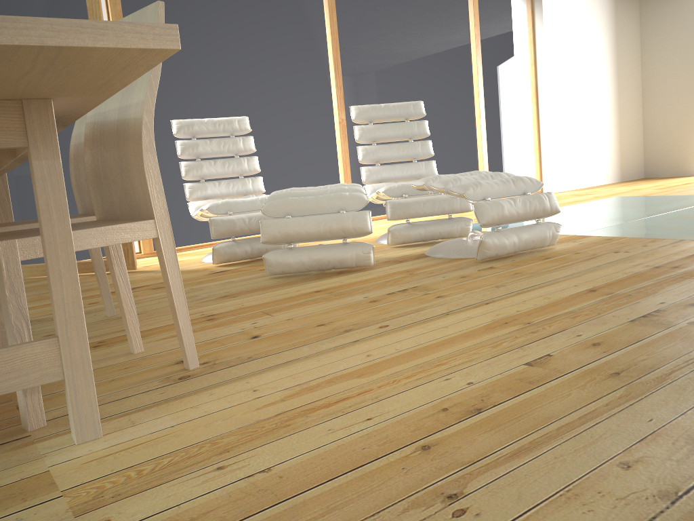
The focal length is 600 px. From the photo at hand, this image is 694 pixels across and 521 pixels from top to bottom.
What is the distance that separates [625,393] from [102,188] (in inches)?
58.4

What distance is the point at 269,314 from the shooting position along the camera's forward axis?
7.53 feet

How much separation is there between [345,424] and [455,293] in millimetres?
1200

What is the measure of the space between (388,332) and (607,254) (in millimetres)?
1513

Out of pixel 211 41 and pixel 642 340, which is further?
pixel 211 41

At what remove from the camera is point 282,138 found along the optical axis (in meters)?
5.10

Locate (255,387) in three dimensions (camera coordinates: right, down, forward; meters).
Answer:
(-0.23, 0.37, 1.52)

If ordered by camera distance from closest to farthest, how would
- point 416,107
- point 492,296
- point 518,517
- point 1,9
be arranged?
point 518,517
point 492,296
point 1,9
point 416,107

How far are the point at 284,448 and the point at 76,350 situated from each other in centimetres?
49

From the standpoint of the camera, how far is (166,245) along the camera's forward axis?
1.64 meters

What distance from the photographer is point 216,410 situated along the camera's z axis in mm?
1394

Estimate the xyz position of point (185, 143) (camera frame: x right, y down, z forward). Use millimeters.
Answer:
(-1126, -689, 4184)

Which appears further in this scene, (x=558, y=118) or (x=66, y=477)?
(x=558, y=118)

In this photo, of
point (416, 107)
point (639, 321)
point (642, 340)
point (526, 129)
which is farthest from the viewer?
point (526, 129)

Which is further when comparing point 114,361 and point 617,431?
point 114,361

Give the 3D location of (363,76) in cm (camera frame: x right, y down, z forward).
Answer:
(15, -154, 557)

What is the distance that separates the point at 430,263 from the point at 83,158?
1.70 m

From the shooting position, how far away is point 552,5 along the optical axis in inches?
273

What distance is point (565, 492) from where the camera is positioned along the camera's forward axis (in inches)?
36.6

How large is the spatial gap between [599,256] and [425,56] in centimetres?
373

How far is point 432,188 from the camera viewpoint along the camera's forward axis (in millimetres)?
3213

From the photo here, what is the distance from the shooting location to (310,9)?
5.20m

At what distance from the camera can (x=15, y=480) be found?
1139 millimetres
